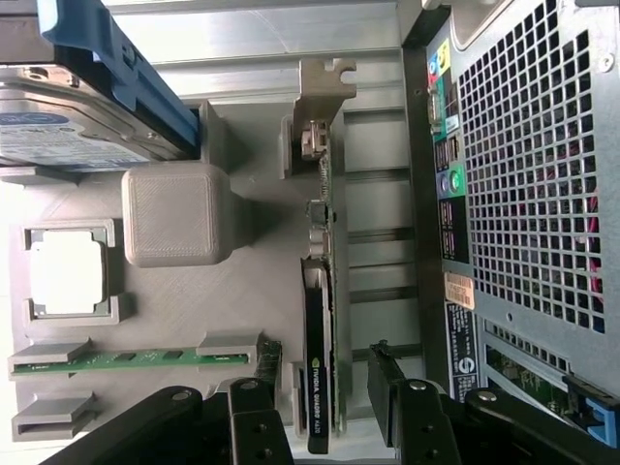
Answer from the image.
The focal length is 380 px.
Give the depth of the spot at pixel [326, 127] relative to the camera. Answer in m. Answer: The camera is 0.17 m from the spot at pixel [326, 127].
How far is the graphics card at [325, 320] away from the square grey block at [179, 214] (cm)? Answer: Looks like 9 cm.
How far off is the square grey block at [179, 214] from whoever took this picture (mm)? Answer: 106 mm.
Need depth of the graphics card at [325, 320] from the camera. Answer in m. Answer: About 0.17 m.
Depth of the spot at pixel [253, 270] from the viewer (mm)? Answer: Estimated at 248 mm.
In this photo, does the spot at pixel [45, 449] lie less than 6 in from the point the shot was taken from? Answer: no
